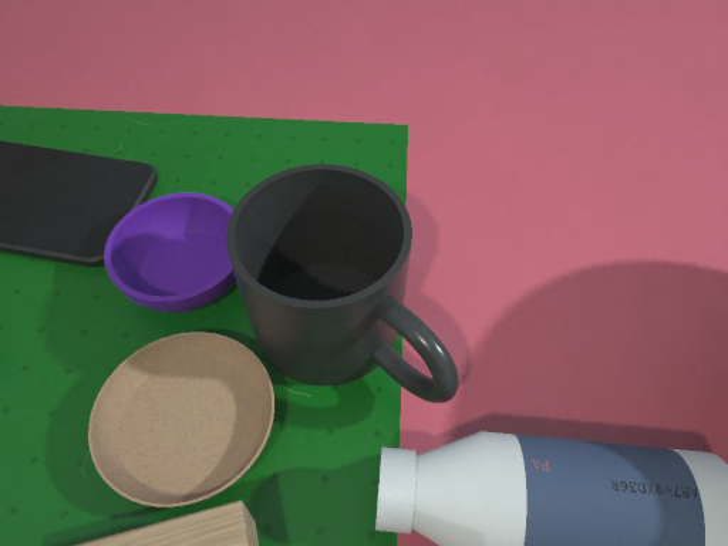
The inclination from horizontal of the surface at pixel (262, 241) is 89 degrees.
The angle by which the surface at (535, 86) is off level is 0 degrees.
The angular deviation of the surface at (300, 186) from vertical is 0 degrees.
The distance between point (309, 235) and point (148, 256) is 0.092 m.
